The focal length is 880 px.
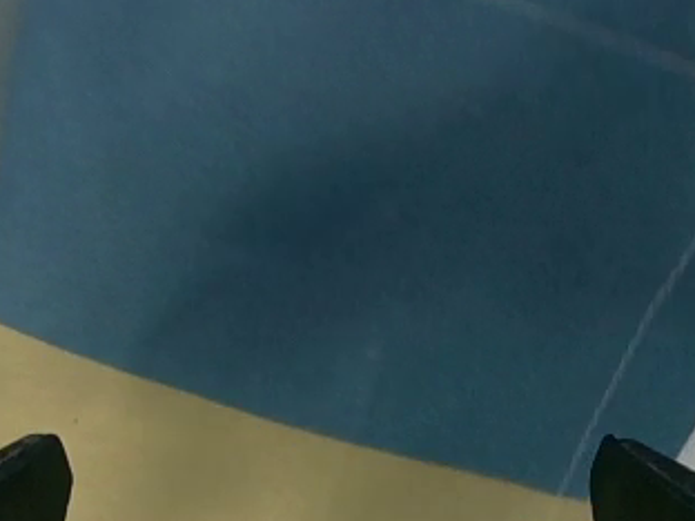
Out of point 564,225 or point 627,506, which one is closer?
point 627,506

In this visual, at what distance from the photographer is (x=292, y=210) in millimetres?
181

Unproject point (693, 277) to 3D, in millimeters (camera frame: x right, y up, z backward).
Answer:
(73, -4, -187)

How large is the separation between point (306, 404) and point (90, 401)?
4.8 centimetres

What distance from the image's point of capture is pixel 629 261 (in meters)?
0.19

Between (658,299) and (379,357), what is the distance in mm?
60

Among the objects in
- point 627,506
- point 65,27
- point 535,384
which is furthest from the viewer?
point 535,384

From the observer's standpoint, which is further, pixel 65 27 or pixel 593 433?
pixel 593 433

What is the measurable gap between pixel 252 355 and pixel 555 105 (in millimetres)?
81

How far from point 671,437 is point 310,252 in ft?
0.30

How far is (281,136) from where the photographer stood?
0.18m

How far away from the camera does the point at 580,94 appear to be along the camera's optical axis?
0.18 meters

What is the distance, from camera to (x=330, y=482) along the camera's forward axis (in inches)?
7.75

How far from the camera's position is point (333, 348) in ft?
0.62

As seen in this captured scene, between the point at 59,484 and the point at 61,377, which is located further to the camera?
the point at 61,377

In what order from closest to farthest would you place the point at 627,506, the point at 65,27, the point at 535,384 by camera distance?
1. the point at 627,506
2. the point at 65,27
3. the point at 535,384

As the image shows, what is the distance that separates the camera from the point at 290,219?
0.18 metres

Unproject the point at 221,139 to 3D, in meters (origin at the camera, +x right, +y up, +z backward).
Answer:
(-0.025, 0.024, -0.177)

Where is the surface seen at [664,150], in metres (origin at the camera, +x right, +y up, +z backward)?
(0.064, 0.022, -0.180)

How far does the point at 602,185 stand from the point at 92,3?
0.11 meters

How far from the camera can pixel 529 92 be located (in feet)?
0.58

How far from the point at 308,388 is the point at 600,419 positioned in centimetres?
6.5

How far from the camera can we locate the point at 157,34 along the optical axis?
0.565 ft
